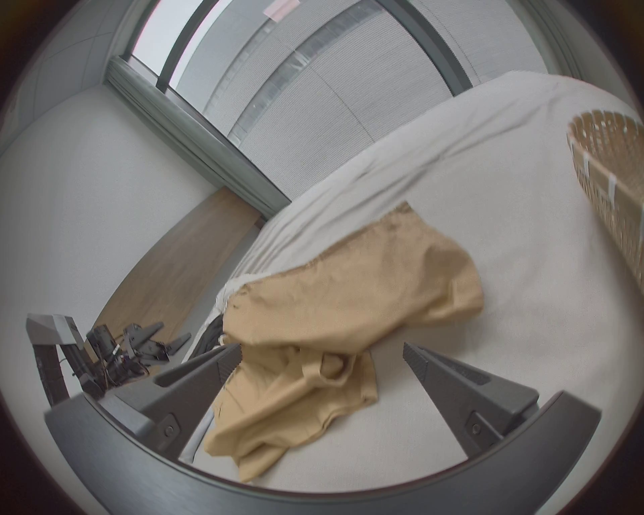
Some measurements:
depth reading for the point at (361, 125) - 871 mm.
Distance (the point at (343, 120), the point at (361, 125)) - 108 mm.
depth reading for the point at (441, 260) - 127 mm.
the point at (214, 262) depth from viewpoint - 963 mm.
